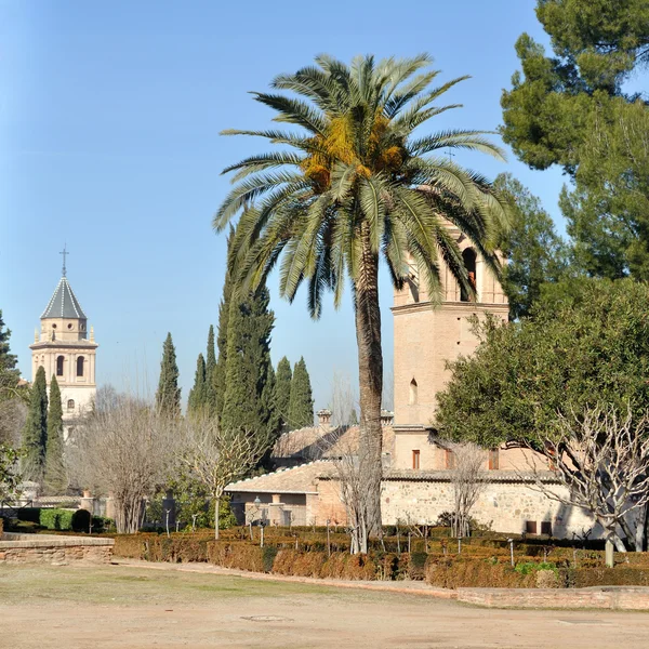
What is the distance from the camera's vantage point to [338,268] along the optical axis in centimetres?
2486

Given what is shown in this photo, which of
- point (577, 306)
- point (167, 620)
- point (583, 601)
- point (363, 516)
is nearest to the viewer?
point (167, 620)

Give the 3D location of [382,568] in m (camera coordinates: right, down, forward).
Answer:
(1.17, 4.94, 24.19)

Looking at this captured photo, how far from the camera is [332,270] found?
27.5 meters

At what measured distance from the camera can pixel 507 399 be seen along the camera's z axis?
29.8m

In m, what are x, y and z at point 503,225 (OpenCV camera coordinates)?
(3.91, -2.16, 26.08)

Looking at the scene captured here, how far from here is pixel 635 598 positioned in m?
19.5

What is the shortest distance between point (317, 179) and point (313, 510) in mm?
22513

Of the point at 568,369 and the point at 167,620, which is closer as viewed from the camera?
the point at 167,620

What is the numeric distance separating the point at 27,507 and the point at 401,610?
37647 millimetres

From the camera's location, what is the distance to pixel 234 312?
59.8 metres

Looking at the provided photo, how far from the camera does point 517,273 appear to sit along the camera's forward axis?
3350 cm

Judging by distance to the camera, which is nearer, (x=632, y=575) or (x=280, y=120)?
(x=632, y=575)

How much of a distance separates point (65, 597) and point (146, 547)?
11.3 metres

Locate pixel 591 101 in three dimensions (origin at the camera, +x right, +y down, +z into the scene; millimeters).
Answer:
(7456, -6246, 33375)

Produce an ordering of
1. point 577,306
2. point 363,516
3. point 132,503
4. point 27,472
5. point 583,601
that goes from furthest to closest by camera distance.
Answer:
1. point 27,472
2. point 132,503
3. point 577,306
4. point 363,516
5. point 583,601

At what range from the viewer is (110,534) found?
33.3m

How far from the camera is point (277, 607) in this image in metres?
18.5

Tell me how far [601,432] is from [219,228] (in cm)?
1087

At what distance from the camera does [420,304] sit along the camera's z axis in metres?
47.9

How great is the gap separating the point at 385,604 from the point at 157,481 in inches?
1276

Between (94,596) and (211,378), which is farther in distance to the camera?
(211,378)

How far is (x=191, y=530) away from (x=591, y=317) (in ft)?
48.9
